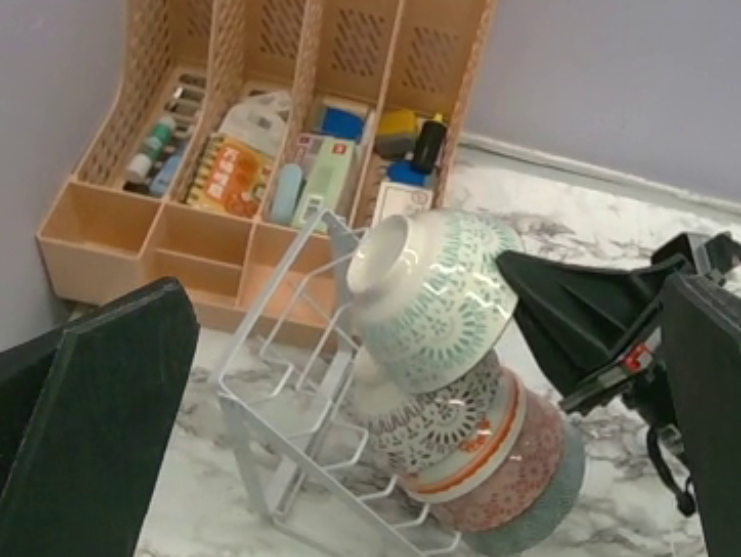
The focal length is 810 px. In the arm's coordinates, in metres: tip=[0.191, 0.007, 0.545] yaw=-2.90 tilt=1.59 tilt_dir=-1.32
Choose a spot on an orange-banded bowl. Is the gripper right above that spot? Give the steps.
Orange-banded bowl: at (473, 461)
Spot straight below the gripper: below the picture
Gap right in the picture ≈ 0.093 m
Gap up in the picture ≈ 0.127 m
Picture right, in the arm's axes = (cos(yaw), sin(yaw)) = (cos(-2.90), sin(-2.90)) = (-0.971, -0.239)
Picture up, in the arm's axes = (-sin(yaw), cos(yaw)) = (0.239, -0.971)
Move = gap right * picture right + gap up * picture up = 0.093 * (-0.971, -0.239) + 0.127 * (0.239, -0.971) = (-0.060, -0.146) m
Goal = tip + move = (0.191, 0.007) + (-0.060, -0.146) = (0.131, -0.139) m
Length of the move = sqrt((-0.060)^2 + (-0.146)^2) = 0.158 m
Lined up (within 0.02 m)? 0.158 >= 0.02, so no
